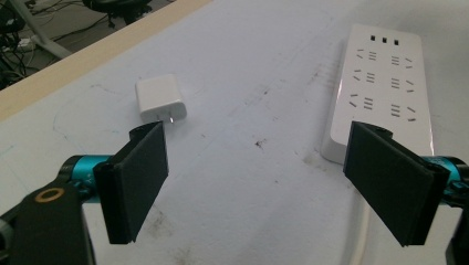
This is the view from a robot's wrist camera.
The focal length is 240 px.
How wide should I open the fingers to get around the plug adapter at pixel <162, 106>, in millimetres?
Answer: My estimate is 44 mm.
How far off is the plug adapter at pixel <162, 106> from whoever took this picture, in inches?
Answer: 9.6 in or so.
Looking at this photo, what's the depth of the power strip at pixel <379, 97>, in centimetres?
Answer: Its depth is about 24.3 cm.
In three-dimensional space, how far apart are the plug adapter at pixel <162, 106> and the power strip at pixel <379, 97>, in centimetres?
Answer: About 22.2 cm, straight-line.
